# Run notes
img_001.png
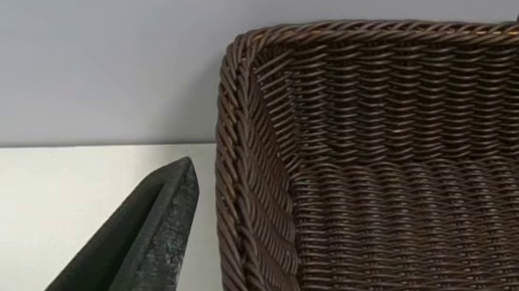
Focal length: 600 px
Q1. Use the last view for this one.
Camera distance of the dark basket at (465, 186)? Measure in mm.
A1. 392 millimetres.

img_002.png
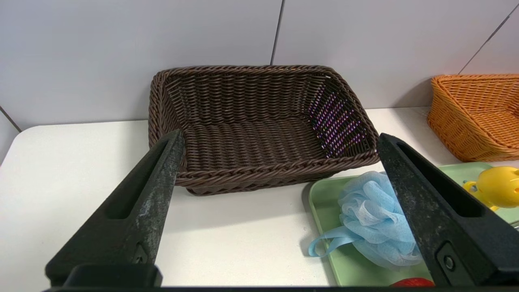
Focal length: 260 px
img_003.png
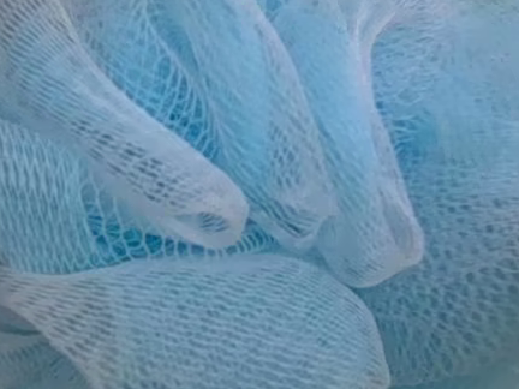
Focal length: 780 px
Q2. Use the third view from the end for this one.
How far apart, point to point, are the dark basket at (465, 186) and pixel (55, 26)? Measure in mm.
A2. 271 millimetres.

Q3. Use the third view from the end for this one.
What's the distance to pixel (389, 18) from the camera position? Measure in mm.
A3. 360 millimetres.

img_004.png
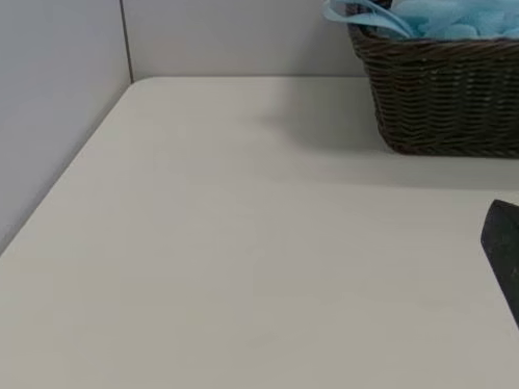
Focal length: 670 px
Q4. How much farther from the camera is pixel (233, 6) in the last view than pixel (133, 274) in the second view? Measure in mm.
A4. 599 millimetres.

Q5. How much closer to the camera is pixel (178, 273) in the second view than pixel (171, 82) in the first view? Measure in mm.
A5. 94 millimetres.

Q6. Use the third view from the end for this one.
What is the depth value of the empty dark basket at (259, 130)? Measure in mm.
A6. 457 millimetres.

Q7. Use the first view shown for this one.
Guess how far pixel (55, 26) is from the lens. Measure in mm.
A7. 374 millimetres.

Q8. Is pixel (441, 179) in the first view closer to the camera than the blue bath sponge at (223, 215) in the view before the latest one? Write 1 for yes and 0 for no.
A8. 0

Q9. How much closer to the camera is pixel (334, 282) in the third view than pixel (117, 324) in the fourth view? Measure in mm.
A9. 278 millimetres.

